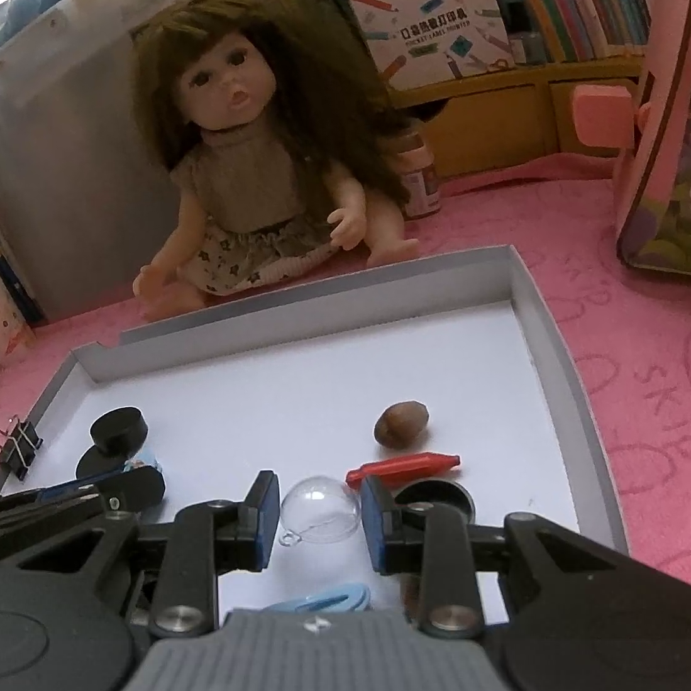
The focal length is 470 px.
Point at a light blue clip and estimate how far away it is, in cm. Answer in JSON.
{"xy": [346, 598], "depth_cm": 14.7}
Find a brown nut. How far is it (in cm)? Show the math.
Location: (402, 422)
Edges: (385, 446), (418, 401)
Size in pixels = √((418 − 385)² + (446 − 401)²) = 56 px
Actual size ≈ 2.3 cm
Distance from the camera = focal length × actual size / size in pixels = 470 × 2.3 / 56 = 19.3 cm
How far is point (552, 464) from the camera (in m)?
0.164
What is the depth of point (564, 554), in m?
0.073
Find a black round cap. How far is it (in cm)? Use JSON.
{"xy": [119, 431], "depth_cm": 24.7}
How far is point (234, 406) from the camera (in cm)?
25.4
